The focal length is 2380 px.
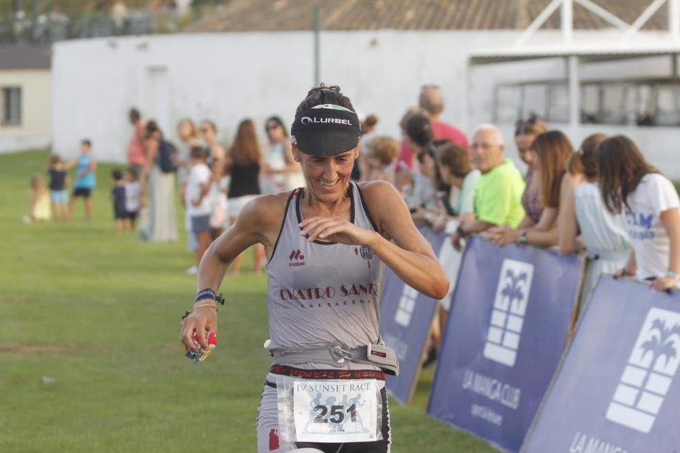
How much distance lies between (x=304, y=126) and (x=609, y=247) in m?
7.48

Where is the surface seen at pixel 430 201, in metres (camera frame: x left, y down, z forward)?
(-0.81, -0.23, 21.38)

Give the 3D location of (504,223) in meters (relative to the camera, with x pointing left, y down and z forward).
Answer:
(-1.27, -0.03, 18.36)

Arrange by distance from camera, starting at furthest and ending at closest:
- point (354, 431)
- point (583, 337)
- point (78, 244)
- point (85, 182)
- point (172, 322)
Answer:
point (85, 182) > point (78, 244) > point (172, 322) > point (583, 337) > point (354, 431)

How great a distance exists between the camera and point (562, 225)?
50.5ft

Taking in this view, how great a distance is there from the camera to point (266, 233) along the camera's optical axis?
8610 mm

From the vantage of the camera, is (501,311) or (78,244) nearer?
(501,311)

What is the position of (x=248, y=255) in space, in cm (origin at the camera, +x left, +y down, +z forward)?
(154, 48, 4009)

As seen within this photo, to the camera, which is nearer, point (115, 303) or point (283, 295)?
point (283, 295)

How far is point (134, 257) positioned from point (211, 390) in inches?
798

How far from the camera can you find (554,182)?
652 inches

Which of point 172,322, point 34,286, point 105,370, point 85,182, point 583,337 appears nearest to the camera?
point 583,337

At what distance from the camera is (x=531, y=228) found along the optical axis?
16247 millimetres

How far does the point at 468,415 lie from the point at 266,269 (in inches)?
315

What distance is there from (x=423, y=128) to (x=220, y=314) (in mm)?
5969

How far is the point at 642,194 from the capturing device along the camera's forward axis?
13678mm

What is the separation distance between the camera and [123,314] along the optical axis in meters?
26.8

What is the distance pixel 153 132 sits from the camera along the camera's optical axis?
41429 mm

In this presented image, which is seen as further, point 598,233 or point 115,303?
point 115,303

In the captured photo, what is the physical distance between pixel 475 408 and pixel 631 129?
61362 mm

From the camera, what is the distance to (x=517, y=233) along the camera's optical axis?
16535 millimetres

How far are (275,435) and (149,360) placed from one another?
12.9 m

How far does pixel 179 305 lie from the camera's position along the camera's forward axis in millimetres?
28344
